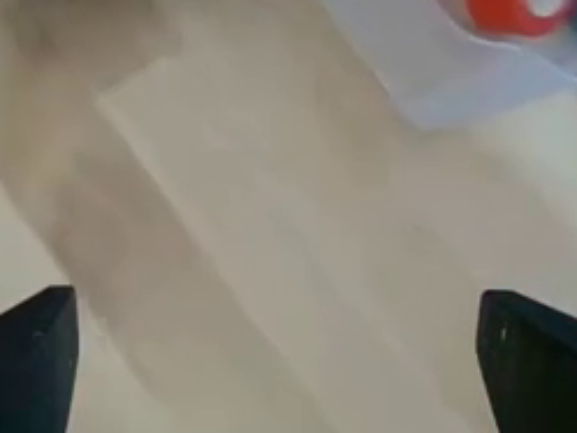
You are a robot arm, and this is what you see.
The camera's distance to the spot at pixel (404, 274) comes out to 32 centimetres.
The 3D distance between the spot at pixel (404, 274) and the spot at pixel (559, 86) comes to 10 centimetres.
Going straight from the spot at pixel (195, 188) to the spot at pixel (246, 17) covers 8 centimetres.
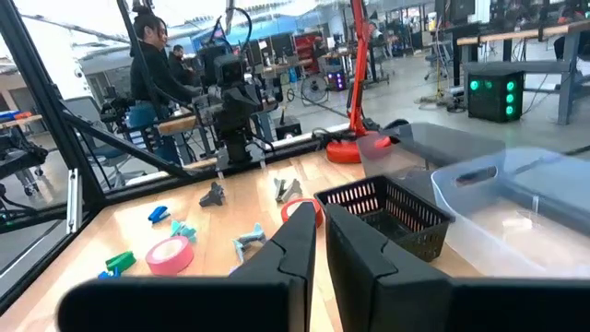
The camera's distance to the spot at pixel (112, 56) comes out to 320 centimetres.
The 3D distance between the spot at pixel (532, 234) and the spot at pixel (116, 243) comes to 63 centimetres.
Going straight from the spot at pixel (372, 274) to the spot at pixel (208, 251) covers 43 centimetres.
